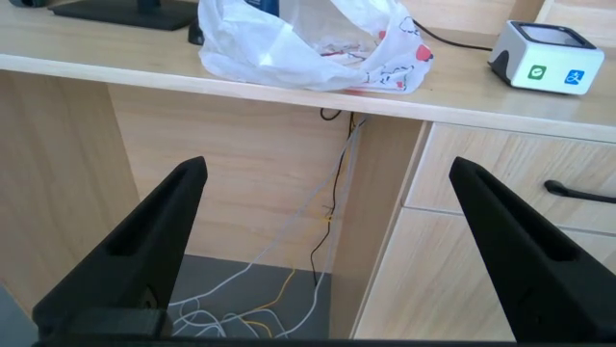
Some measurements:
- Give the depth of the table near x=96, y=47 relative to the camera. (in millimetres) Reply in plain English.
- The depth is 412mm.
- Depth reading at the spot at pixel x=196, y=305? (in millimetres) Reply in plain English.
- It's roughly 1131mm from the lens.
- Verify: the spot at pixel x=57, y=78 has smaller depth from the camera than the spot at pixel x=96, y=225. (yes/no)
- Yes.
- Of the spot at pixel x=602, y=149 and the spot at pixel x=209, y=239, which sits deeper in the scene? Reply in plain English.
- The spot at pixel x=209, y=239 is deeper.
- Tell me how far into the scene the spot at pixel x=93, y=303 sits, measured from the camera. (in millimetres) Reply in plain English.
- 66mm, roughly.
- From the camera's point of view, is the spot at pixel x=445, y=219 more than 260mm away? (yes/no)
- Yes.
